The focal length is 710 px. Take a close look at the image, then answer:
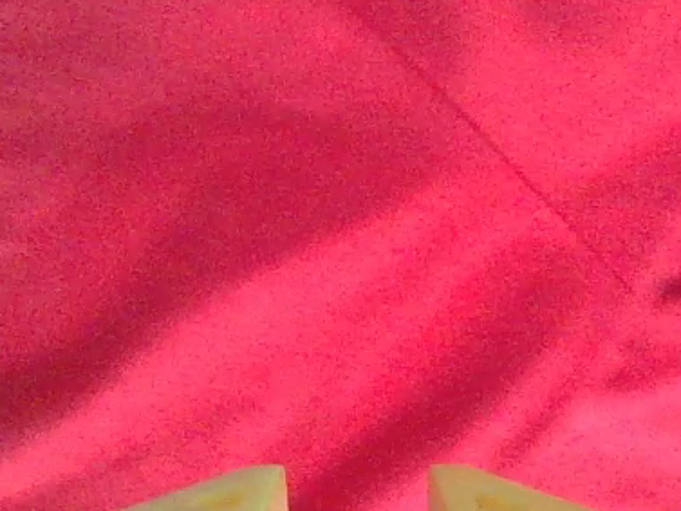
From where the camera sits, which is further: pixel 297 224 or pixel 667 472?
pixel 667 472

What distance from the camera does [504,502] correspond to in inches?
3.08

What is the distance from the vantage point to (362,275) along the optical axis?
0.164 meters

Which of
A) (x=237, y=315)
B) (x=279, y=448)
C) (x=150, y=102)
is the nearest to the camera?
(x=150, y=102)

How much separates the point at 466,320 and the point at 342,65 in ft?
0.238

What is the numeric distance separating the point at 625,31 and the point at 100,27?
111mm

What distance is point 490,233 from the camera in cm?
16.9

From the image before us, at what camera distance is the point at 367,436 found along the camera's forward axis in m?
0.184

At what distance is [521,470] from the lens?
20.7 centimetres

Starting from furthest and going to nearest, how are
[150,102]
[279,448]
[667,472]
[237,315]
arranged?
[667,472] > [279,448] > [237,315] > [150,102]

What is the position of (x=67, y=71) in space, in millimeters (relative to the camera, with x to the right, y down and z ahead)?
(-50, -34, 129)

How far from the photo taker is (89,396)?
15.7cm

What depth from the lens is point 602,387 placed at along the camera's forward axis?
0.203 metres

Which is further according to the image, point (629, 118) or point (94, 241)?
point (629, 118)

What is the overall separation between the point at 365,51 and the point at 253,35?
0.023 metres

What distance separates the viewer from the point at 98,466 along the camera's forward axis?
16.7cm

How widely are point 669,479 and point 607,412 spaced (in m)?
0.043

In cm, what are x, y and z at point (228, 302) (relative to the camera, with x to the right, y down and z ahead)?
(-2.5, 1.0, 15.7)

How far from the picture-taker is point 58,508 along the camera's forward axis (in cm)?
16.8

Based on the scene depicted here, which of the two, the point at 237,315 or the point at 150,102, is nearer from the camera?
the point at 150,102

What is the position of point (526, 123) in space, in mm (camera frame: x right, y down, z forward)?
(42, -30, 159)

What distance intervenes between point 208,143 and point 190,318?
0.040 m

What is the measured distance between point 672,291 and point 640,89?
0.062m
